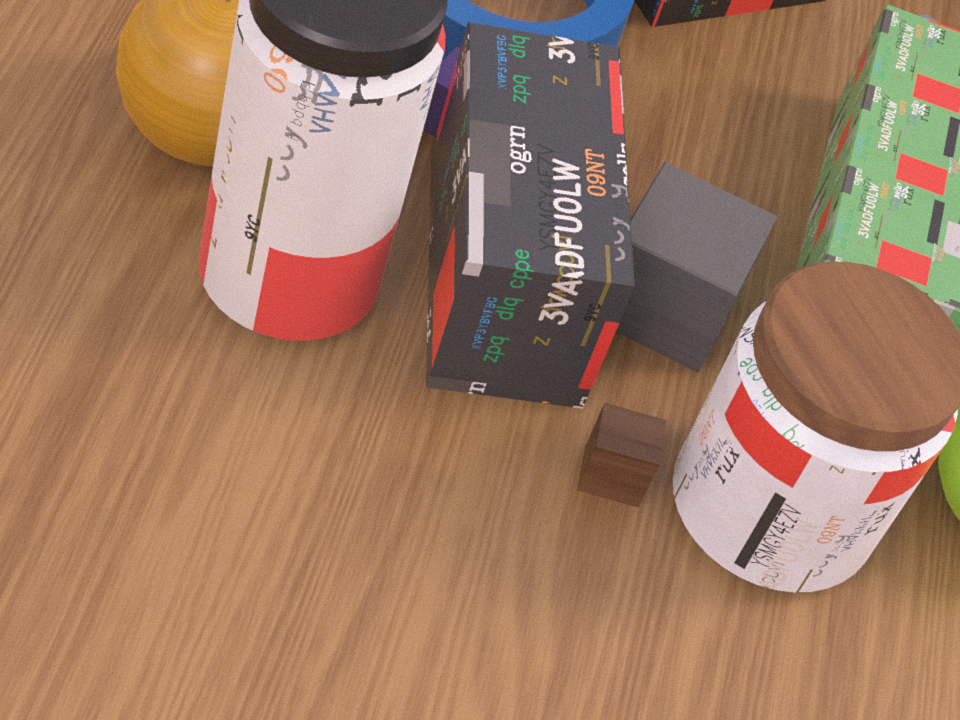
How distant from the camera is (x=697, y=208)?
2.442 ft

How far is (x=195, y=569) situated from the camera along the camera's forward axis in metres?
0.66

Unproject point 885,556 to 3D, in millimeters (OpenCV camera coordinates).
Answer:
(150, 73, 722)

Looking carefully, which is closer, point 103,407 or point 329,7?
point 329,7

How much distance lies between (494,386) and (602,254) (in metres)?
0.07

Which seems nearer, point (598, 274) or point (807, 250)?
point (598, 274)

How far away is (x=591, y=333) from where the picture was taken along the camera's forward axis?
2.293ft

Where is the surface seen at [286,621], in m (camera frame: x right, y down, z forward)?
(-0.064, 0.087, 0.650)

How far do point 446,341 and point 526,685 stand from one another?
128 mm

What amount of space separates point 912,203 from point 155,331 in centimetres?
29.4

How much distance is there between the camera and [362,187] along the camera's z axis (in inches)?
25.94

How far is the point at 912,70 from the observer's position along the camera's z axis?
80.8 centimetres

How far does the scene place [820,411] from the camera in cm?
62.7

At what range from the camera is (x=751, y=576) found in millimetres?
692

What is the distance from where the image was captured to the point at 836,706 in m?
0.68

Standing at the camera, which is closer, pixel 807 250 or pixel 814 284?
pixel 814 284

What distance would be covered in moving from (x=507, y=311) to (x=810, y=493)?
124mm
